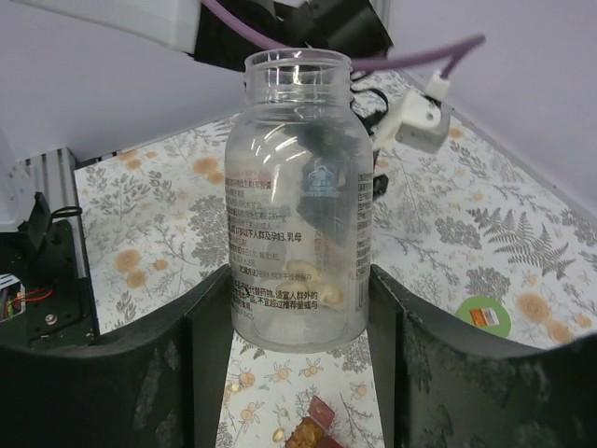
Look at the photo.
estimated depth of the surface at (405,243) = 545mm
estimated depth of the surface at (424,394) = 73mm
estimated depth of the surface at (64,295) = 513mm
estimated depth of the surface at (542,83) = 561mm
